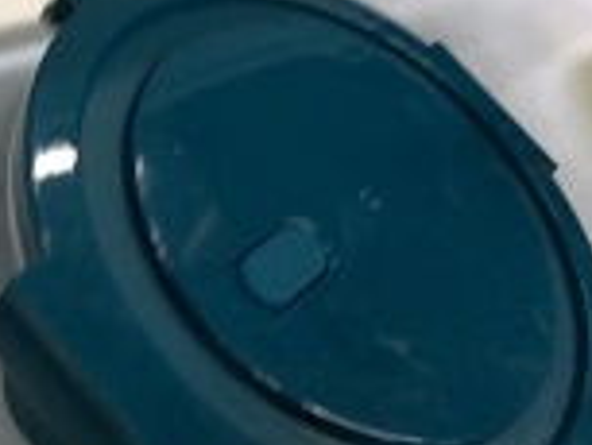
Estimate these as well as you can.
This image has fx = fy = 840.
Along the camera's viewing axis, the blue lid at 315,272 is 6 inches out.
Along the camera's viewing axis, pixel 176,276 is 6 inches out.
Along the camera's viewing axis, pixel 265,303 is 6 inches out.
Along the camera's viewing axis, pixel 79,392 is 5 inches out.
